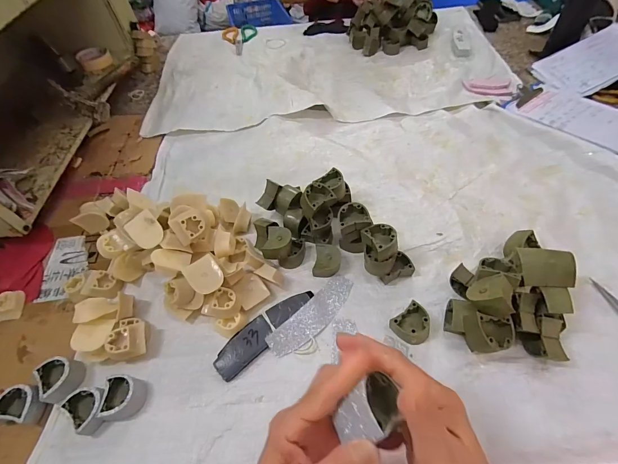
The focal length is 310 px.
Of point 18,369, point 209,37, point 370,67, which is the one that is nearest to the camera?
point 18,369

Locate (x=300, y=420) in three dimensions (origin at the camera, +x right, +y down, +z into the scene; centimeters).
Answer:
(-0.6, 13.1, 21.8)

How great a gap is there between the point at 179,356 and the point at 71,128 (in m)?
0.56

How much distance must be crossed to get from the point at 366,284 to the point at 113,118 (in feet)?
2.41

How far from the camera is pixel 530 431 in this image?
0.34m

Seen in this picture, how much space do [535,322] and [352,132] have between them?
47.0 centimetres

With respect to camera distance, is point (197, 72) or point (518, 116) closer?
point (518, 116)

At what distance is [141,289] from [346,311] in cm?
31.7

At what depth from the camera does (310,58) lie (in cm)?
87.1

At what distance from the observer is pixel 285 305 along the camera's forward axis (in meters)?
0.44

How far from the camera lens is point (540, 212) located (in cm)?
50.9

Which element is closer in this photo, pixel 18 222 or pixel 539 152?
pixel 18 222

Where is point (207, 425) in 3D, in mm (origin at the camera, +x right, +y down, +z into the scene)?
(-119, 228, 370)

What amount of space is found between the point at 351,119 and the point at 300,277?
1.315 ft

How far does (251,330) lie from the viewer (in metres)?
0.42

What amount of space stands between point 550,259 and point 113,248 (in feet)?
1.95

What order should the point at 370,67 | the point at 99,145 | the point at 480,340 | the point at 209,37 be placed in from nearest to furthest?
the point at 480,340 < the point at 99,145 < the point at 370,67 < the point at 209,37

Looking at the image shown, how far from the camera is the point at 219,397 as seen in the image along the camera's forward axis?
0.39 m

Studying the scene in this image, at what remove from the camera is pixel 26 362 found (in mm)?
433

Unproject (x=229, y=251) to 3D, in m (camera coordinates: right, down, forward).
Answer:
(-0.120, 0.029, 0.474)

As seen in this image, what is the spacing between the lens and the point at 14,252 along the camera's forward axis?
0.53m

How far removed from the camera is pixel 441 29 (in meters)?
0.93

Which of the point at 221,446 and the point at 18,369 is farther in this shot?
the point at 18,369
